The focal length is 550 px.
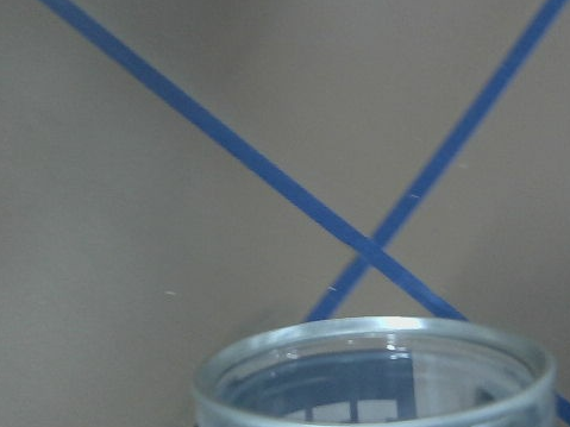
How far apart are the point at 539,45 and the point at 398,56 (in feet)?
0.257

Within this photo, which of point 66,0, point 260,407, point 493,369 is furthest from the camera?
point 66,0

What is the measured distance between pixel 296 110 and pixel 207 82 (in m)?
0.048

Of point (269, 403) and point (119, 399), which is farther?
point (119, 399)

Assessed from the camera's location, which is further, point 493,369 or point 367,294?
point 367,294

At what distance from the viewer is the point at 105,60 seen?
0.935 ft

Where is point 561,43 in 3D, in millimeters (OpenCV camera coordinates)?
(150, -93, 291)

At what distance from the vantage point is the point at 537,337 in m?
0.292

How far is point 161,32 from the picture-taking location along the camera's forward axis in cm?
28.5

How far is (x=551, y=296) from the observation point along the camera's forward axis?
0.293 meters

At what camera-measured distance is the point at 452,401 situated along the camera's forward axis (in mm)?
203

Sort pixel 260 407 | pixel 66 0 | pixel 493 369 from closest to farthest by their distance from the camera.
pixel 260 407 < pixel 493 369 < pixel 66 0

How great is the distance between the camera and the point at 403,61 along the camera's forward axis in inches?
11.38

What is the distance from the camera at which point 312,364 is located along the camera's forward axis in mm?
207

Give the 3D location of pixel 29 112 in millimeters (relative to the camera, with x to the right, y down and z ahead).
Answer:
(-128, -51, 284)

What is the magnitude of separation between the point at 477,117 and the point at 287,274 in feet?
0.432

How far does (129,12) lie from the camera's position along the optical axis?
0.285 metres

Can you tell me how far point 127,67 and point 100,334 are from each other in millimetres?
137

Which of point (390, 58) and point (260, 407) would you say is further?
point (390, 58)

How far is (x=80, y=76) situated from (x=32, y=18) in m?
0.037

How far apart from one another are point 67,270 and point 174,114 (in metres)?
0.095

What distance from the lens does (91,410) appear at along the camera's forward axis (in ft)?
0.942

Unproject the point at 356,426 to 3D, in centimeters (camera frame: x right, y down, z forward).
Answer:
(1.7, 4.9, 12.7)
